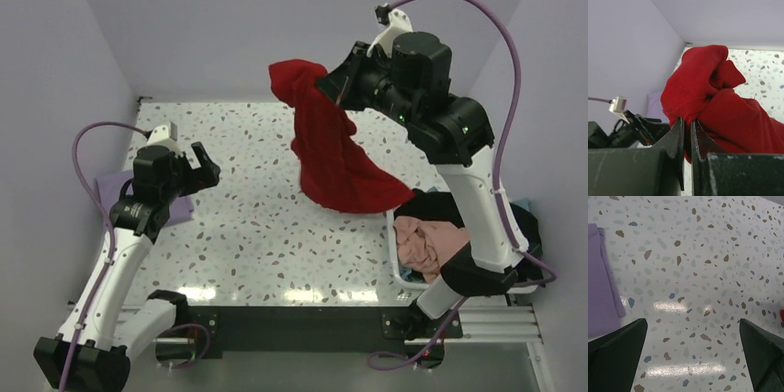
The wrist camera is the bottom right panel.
the lavender t-shirt at x=588, y=277 approach depth from the jaw tips: 14.3cm
sideways move to the lavender t-shirt at x=588, y=277: left: 20.4cm
